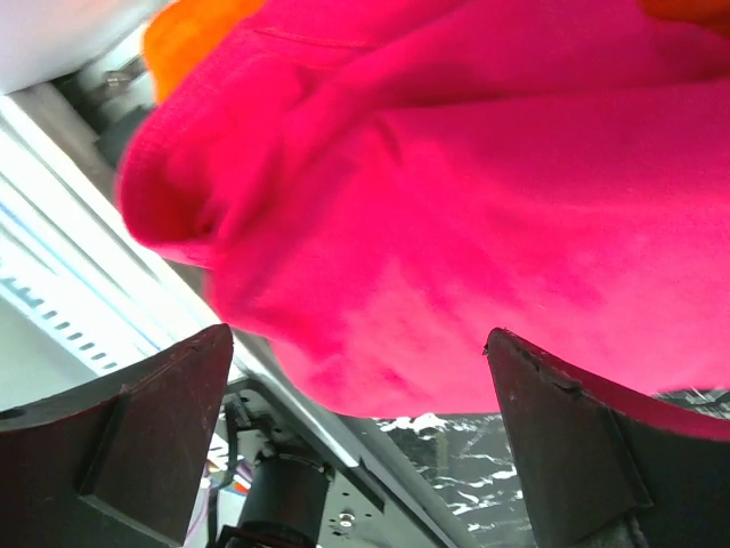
### ok so the spot at (x=130, y=332) and the orange t-shirt at (x=194, y=29), which one is further away from the camera in this shot
Reply in plain English.
From the camera's viewpoint, the farther of the spot at (x=130, y=332) and the orange t-shirt at (x=194, y=29) is the spot at (x=130, y=332).

### How far is the orange t-shirt at (x=194, y=29) from the spot at (x=130, y=332)? Reply in plain English.
The vector from the orange t-shirt at (x=194, y=29) to the spot at (x=130, y=332) has a length of 0.209 m.

### In terms of depth, which comes first from the camera: the spot at (x=9, y=301) or the spot at (x=0, y=146)? Reply in plain English.
When the spot at (x=9, y=301) and the spot at (x=0, y=146) are compared by distance to the camera, the closer is the spot at (x=0, y=146).

